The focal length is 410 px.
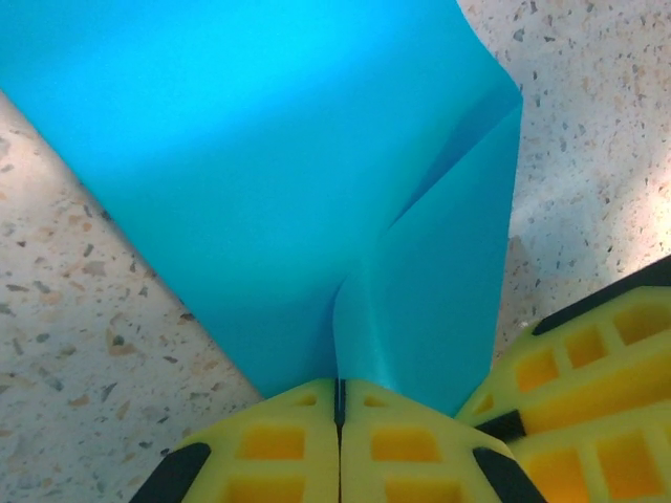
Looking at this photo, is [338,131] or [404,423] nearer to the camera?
[404,423]

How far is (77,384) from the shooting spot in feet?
0.242

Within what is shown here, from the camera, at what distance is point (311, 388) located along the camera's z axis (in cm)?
8.3

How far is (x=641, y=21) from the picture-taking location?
0.434ft

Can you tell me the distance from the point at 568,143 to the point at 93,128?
0.410 feet

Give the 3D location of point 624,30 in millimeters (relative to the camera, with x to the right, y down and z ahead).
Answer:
(93, -70, 129)

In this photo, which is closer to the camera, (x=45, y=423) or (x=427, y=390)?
(x=45, y=423)

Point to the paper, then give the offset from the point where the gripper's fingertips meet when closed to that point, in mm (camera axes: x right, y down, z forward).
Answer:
[294,157], offset (-10, -54, -7)

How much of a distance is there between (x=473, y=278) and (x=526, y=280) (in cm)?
2.2

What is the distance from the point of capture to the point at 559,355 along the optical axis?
90 millimetres

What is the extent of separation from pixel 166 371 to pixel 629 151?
15.4 cm

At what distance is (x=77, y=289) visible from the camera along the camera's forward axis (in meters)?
0.073

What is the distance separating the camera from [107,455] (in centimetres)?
7.7

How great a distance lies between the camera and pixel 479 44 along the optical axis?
0.105 metres

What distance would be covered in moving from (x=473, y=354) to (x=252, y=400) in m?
0.060

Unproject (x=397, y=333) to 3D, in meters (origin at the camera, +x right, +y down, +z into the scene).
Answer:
(0.015, 0.020, 0.099)

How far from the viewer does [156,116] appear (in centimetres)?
7.5
